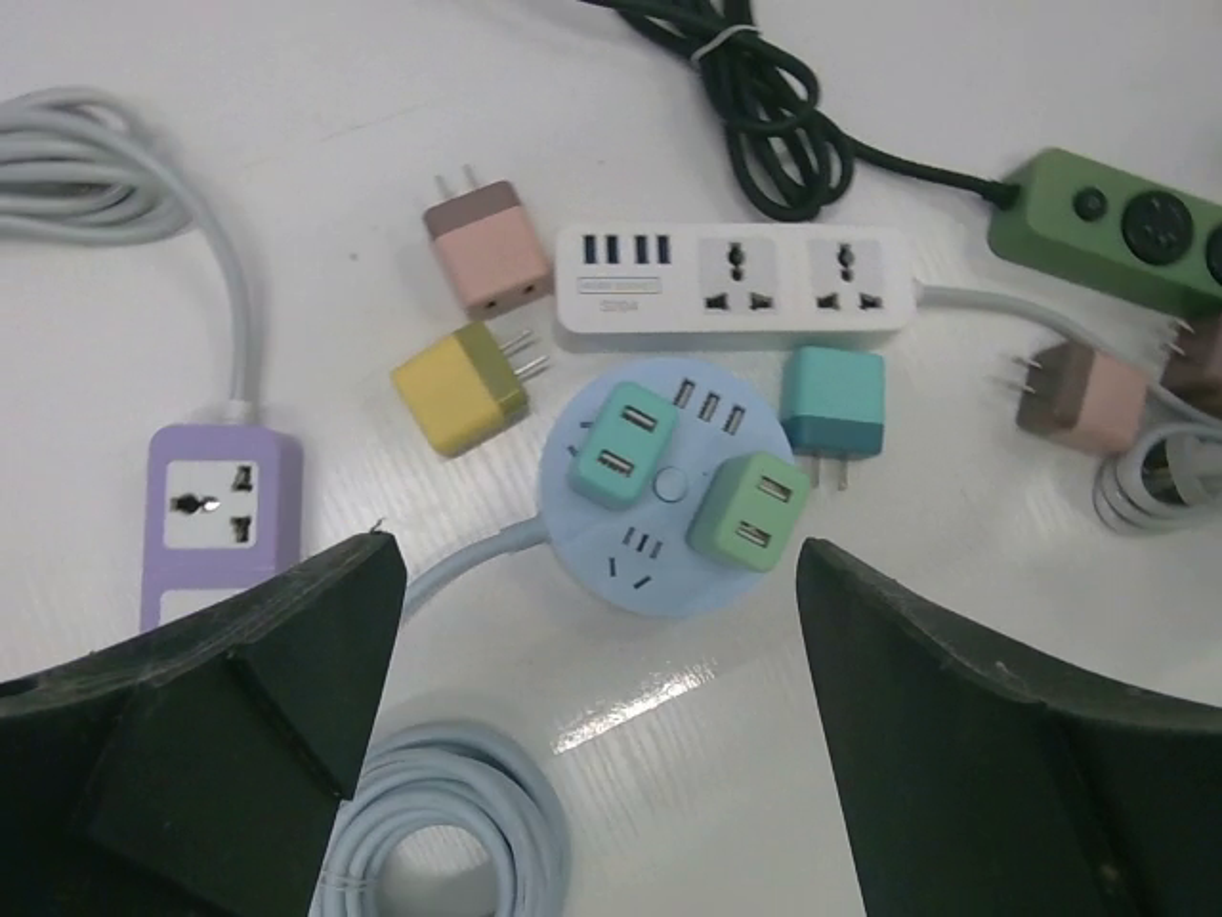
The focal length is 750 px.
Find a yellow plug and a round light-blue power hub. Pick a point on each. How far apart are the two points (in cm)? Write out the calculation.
Yellow plug: at (461, 386), depth ≈ 30.2 cm
Round light-blue power hub: at (631, 554), depth ≈ 30.1 cm
Difference across the image ≈ 9.6 cm
Depth difference = 30.2 - 30.1 = 0.1 cm
Distance = √(difference across the image² + depth difference²) = √(9.6² + 0.1²) = 9.6 cm
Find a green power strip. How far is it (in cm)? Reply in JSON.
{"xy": [1117, 234], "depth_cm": 34.3}
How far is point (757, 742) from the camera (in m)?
0.330
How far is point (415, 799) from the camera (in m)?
0.274
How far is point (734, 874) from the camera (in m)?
0.323
